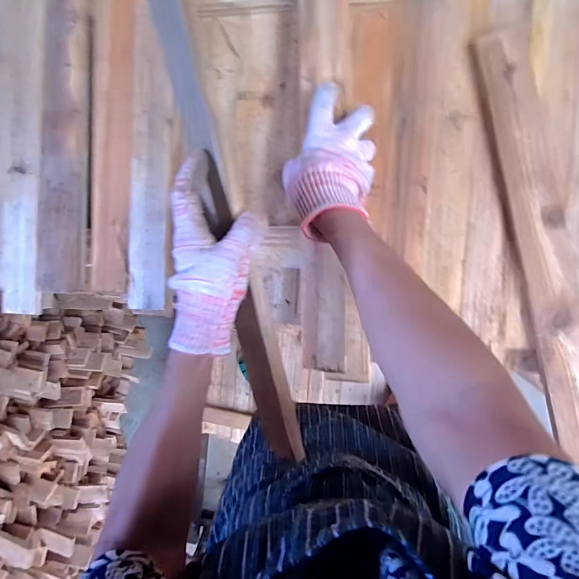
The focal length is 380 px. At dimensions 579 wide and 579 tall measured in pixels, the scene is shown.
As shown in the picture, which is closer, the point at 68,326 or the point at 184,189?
the point at 184,189

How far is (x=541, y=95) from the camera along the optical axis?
19.06 inches

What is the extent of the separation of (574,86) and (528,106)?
57 mm

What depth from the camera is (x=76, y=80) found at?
1.607 ft

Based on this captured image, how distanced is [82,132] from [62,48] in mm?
117

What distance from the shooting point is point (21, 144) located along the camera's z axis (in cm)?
49.3

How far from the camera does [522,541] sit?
7.96 inches

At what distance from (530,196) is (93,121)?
0.561 meters

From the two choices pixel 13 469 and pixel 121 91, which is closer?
pixel 121 91

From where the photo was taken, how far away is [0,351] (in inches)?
31.30

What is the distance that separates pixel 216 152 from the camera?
32.9 centimetres

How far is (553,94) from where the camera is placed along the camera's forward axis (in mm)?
485

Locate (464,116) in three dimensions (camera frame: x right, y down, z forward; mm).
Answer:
(213, -216, 503)

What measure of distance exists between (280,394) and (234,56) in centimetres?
46.6

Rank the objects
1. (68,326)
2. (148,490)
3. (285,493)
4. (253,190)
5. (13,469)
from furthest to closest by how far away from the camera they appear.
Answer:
1. (68,326)
2. (13,469)
3. (253,190)
4. (285,493)
5. (148,490)

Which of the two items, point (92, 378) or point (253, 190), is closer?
point (253, 190)

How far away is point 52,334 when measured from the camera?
0.975 metres

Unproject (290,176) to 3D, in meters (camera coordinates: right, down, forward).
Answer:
(-0.003, -0.128, 0.436)

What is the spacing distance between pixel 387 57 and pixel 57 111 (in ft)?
1.464

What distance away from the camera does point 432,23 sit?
1.665 feet

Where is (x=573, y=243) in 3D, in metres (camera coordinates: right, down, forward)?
(0.329, -0.053, 0.483)

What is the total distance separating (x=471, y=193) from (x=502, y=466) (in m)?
0.363

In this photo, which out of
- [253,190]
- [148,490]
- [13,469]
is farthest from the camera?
[13,469]
